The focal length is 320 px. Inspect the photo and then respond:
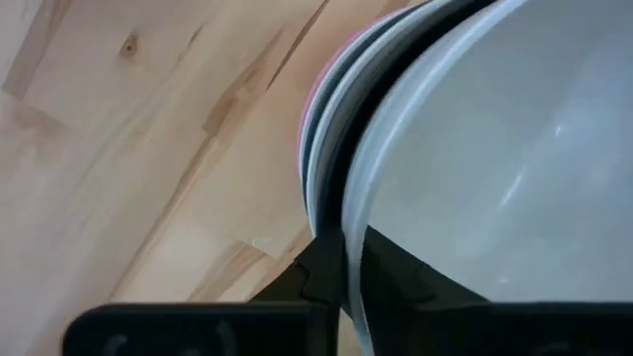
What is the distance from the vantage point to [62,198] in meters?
0.230

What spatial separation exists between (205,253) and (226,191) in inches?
2.37

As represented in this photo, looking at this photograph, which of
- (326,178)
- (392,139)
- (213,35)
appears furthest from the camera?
(213,35)

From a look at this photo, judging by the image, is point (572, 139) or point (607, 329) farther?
point (572, 139)

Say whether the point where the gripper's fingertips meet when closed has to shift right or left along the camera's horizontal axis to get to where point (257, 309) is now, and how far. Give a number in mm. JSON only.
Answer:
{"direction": "left", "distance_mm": 17}

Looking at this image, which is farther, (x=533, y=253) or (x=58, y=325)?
(x=58, y=325)

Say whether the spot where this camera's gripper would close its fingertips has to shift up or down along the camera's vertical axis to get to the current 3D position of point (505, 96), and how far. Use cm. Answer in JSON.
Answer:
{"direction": "up", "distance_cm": 4.9}

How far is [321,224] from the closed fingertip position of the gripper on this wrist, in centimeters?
1.6

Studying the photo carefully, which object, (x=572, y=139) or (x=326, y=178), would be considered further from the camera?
(x=572, y=139)

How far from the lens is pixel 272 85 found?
225 millimetres

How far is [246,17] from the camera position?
206 mm

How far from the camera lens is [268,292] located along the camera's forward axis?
62 mm

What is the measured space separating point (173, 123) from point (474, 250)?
0.202 m

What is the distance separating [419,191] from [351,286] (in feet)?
0.166

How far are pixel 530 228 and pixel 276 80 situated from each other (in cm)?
17.5

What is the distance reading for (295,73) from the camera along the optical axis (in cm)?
22.4

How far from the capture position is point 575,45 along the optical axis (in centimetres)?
10.0

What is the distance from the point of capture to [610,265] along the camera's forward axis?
13.5 cm

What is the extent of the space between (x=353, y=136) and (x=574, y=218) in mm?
110

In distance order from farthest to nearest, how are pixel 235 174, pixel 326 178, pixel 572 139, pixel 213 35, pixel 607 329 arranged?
pixel 235 174, pixel 213 35, pixel 572 139, pixel 326 178, pixel 607 329

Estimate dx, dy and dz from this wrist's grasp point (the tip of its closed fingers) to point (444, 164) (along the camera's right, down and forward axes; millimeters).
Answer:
(36, -25, 9)

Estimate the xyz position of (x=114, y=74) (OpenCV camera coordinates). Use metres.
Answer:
(-0.133, -0.069, 0.205)

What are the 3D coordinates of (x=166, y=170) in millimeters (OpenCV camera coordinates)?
(-112, -8, 235)

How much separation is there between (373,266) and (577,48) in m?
0.096

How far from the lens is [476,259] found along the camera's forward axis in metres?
0.138

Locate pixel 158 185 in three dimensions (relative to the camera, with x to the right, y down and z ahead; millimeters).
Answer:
(-120, 3, 238)

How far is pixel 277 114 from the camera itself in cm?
23.3
